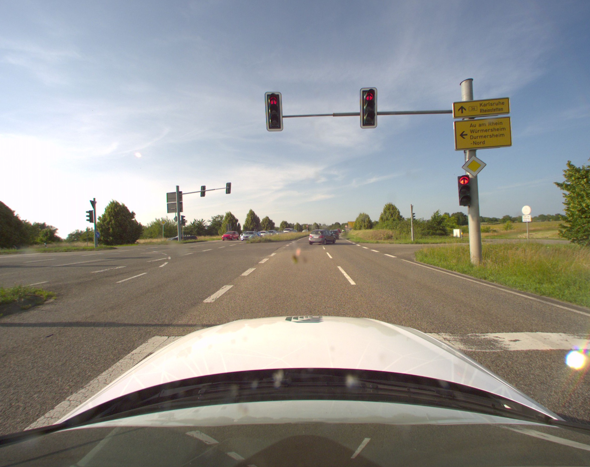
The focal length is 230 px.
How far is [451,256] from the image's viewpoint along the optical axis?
9.69m

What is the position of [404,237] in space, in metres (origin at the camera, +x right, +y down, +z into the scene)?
(13.46, 0.50, 27.43)

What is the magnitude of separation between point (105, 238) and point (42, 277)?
37.1 m

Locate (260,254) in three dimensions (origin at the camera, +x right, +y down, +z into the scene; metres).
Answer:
(-2.19, 1.32, 14.79)

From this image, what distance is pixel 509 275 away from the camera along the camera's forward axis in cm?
655

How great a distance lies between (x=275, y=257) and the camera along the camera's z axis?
1295cm

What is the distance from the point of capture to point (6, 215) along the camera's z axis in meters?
35.7

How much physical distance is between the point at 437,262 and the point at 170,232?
63136 millimetres

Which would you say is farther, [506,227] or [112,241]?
[506,227]

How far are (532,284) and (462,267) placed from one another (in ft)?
7.84

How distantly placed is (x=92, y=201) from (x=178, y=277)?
20661mm

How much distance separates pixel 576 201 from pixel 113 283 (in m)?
21.1

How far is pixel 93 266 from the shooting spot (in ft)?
34.3

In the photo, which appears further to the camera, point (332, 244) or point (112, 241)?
point (112, 241)

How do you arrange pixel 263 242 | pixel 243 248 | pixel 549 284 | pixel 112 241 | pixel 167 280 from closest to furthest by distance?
1. pixel 549 284
2. pixel 167 280
3. pixel 243 248
4. pixel 263 242
5. pixel 112 241

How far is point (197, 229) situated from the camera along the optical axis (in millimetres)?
76308

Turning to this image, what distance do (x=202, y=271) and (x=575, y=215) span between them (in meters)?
17.9

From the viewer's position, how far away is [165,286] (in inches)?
250

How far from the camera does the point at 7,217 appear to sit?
117 ft

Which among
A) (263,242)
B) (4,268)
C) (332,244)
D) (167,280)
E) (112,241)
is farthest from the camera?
(112,241)

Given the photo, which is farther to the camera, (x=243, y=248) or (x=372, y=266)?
(x=243, y=248)

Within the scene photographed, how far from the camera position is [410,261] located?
1060cm

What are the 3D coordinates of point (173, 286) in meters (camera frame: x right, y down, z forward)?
(-3.37, 1.44, 6.45)
